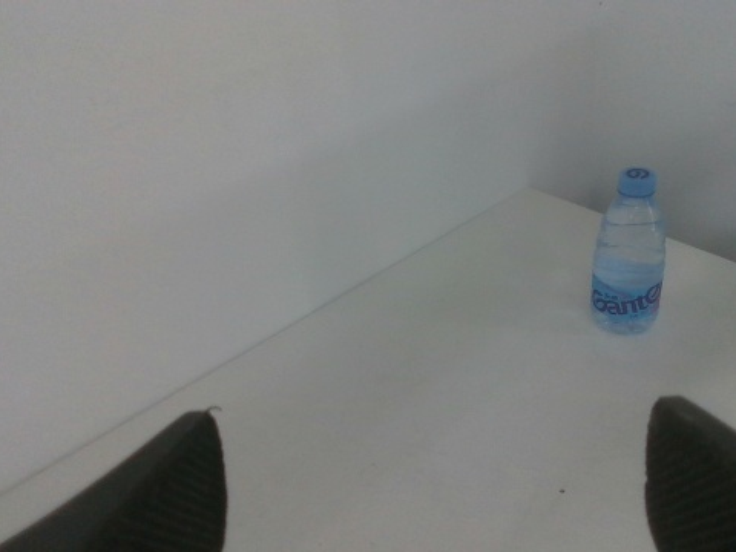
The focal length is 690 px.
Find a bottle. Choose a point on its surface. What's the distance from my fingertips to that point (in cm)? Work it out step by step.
Where the fingertips would meet: pixel (437, 456), depth ~ 11.9 cm
Bottle: pixel (629, 252), depth ~ 61.8 cm
Ahead = object depth - fingertip depth = 61.8 - 11.9 = 49.9 cm
Right of the fingertips ~ 18.7 cm
Down from the fingertips ~ -5.2 cm
Total distance = sqrt(ahead**2 + right**2 + down**2) = sqrt(49.9**2 + 18.7**2 + (-5.2)**2) = 53.5 cm
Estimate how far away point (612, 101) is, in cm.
96.5
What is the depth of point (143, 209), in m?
0.588
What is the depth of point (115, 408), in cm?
65.1
